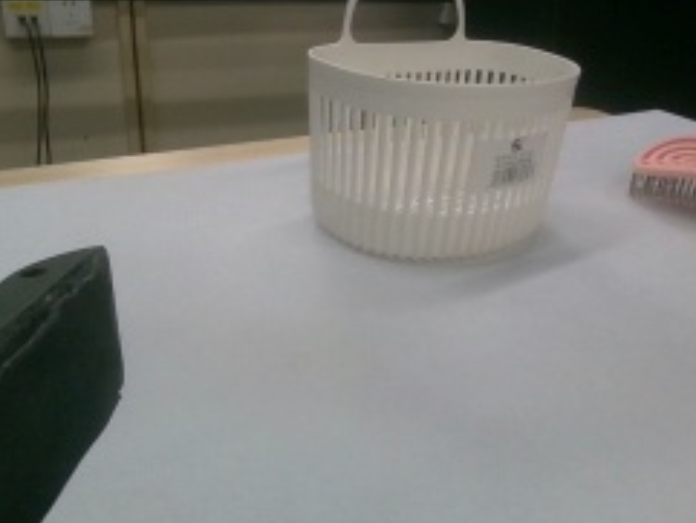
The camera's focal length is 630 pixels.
What's the depth of the surface at [348, 119] in this frame? In millimetres, please. 325 millimetres
How far from the surface at [636, 437] is the surface at [348, 119]? In millimetres, please. 198 millimetres
From this vantage point, how far off is the surface at [128, 59]? In millimetres, please. 1386 millimetres
The surface at [365, 284] — depth? In millimetres, please. 327 millimetres
